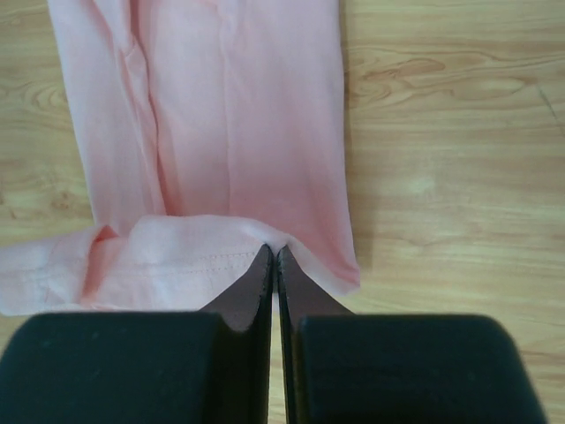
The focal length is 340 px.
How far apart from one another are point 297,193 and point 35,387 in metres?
0.25

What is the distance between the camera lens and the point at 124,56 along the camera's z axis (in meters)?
0.29

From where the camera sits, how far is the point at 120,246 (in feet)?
0.69

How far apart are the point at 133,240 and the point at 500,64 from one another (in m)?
0.26

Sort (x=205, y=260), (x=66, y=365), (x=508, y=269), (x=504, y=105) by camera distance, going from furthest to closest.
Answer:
(x=508, y=269) > (x=504, y=105) > (x=205, y=260) > (x=66, y=365)

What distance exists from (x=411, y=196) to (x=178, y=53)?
0.715 feet

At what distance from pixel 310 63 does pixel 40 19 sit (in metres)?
0.25

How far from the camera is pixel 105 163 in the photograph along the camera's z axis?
31.7 cm

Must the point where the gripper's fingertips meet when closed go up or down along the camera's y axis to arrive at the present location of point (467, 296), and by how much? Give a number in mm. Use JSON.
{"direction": "down", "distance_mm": 45}

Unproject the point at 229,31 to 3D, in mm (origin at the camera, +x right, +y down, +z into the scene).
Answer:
(-38, -139, 264)

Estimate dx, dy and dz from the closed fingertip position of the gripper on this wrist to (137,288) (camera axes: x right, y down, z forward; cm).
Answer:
(-8.4, 2.7, 5.6)

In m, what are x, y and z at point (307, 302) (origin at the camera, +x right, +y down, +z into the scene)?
(0.007, 0.023, 0.086)

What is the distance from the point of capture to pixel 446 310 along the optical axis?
26.6 cm

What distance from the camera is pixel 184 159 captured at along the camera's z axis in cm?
29.7

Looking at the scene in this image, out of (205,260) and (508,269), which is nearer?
(205,260)

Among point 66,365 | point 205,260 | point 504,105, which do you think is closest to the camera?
point 66,365

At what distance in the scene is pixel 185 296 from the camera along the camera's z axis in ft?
0.65

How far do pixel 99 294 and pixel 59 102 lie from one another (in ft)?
0.71

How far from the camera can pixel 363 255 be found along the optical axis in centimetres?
27.4

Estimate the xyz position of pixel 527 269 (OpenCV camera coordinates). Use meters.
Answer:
(0.181, 0.043, 0.245)

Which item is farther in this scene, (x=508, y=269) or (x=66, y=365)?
(x=508, y=269)

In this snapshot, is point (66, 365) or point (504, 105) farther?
point (504, 105)

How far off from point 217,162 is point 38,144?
0.637ft

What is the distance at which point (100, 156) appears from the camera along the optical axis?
31.7 cm

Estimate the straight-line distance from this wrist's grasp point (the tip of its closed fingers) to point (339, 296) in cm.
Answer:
15.1

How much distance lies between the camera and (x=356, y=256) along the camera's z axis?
0.28 m

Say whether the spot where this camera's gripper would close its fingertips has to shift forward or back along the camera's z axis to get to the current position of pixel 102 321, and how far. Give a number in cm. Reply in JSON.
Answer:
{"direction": "back", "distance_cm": 11.6}
